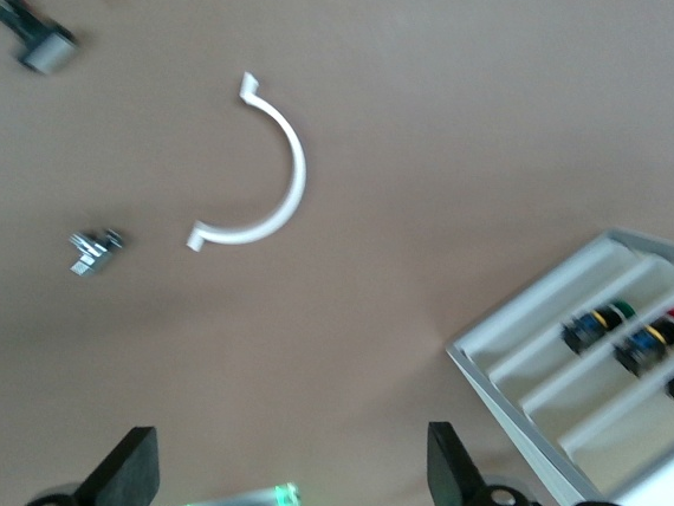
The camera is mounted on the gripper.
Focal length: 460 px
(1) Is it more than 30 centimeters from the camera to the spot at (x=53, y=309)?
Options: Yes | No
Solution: Yes
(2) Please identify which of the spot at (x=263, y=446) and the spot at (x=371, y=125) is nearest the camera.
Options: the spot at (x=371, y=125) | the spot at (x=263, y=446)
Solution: the spot at (x=371, y=125)
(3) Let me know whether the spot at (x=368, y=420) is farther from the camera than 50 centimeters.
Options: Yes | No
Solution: Yes
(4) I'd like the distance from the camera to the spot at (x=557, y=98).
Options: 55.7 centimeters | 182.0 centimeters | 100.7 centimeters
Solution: 55.7 centimeters
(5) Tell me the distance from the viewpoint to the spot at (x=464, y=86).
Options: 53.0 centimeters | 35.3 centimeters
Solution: 53.0 centimeters
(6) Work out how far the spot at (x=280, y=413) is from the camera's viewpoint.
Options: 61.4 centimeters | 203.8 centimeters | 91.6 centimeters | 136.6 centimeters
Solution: 61.4 centimeters
